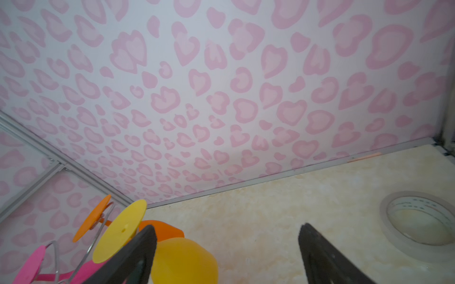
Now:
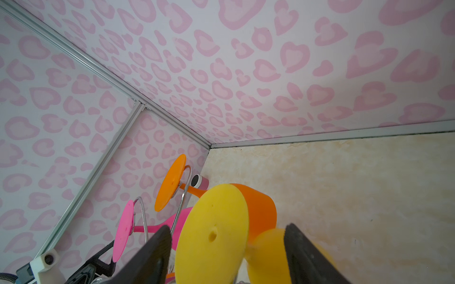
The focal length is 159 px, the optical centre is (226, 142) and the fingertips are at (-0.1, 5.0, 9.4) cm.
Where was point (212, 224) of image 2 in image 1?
[125, 223]
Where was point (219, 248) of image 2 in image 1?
[128, 231]
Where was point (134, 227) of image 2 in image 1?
[40, 272]
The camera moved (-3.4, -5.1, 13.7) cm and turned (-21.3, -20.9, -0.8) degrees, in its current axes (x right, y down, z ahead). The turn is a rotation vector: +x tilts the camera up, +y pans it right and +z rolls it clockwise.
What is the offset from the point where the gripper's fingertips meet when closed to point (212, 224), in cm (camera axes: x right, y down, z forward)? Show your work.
In image 1: (125, 223)
Lens distortion: small
Without the rotation = (125, 223) rotated by (21.3, 20.9, 0.8) degrees = (199, 151)
Disparity in y = 151 - 224 = -73 px
Pixels from centre = 151 - 142 = 9 px
Depth = (focal length × move down - pixels from centre × move ahead) / disparity = (159 × (-5.1) - 9 × 13.7) / (-73) = (-810.9 - 123.3) / (-73) = -934.2 / (-73) = 12.8 cm
Right of the camera ≈ -1.1 cm
Down from the camera ≈ 6.2 cm
Offset = (right, down, depth) - fingertips = (-1.1, 6.2, 12.8) - (-0.1, 5.0, 9.4) = (-1.0, 1.2, 3.4) cm
Would the fingertips close on that exact spot? no
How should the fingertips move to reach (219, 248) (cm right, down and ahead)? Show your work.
In image 1: (128, 231)
Lens distortion: small
Without the rotation = (128, 231) rotated by (21.3, 20.9, 0.8) degrees = (202, 157)
Disparity in y = 157 - 248 = -91 px
Pixels from centre = 157 - 142 = 15 px
Depth = (focal length × move down - pixels from centre × move ahead) / disparity = (159 × (-5.1) - 15 × 13.7) / (-91) = (-810.9 - 205.5) / (-91) = -1016.4 / (-91) = 11.2 cm
Right of the camera ≈ -0.5 cm
Down from the camera ≈ 7.0 cm
Offset = (right, down, depth) - fingertips = (-0.5, 7.0, 11.2) - (-0.1, 5.0, 9.4) = (-0.4, 2.0, 1.8) cm
Would the fingertips close on that exact spot? no
